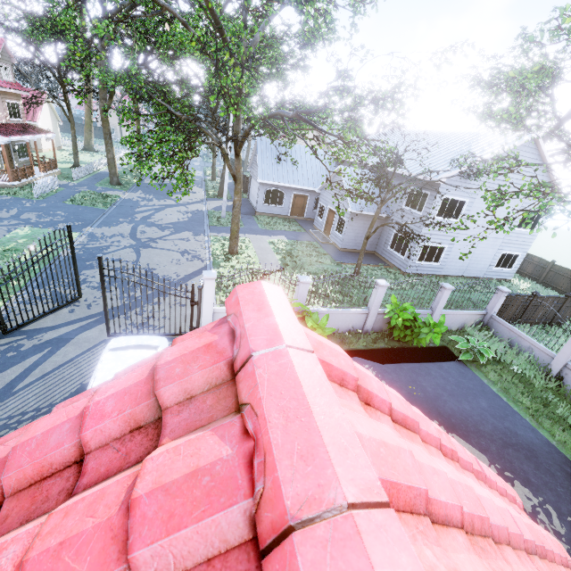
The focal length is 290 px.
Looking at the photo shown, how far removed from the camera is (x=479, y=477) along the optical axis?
2.58 m

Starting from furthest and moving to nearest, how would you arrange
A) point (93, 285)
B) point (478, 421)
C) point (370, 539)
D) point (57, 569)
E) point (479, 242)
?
point (479, 242) → point (93, 285) → point (478, 421) → point (57, 569) → point (370, 539)

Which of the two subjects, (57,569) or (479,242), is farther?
(479,242)

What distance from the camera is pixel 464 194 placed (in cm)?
1720

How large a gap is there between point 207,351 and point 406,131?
30.8 meters

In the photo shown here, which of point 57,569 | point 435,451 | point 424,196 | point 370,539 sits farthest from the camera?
point 424,196

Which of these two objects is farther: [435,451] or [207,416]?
[435,451]

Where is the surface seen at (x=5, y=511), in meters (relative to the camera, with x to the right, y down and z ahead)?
(-1.13, 0.92, 1.16)

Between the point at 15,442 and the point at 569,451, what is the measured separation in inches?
517

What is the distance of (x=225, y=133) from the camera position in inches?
486

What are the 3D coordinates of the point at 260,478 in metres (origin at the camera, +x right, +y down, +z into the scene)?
(-0.07, 0.53, 0.78)

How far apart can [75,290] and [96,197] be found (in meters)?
14.7

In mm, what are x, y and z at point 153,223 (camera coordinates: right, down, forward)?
(-9276, -4371, 20125)

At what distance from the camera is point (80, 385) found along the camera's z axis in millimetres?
7652

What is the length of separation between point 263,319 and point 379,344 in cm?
1147

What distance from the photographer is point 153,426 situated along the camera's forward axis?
1187mm

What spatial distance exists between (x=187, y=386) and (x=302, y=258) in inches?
689

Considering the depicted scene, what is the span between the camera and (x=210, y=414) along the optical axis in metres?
1.10

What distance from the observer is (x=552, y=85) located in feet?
92.2

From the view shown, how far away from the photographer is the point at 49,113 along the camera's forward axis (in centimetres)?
3628

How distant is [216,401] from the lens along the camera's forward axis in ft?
3.77

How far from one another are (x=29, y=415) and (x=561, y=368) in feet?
56.4

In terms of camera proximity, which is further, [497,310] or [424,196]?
[424,196]
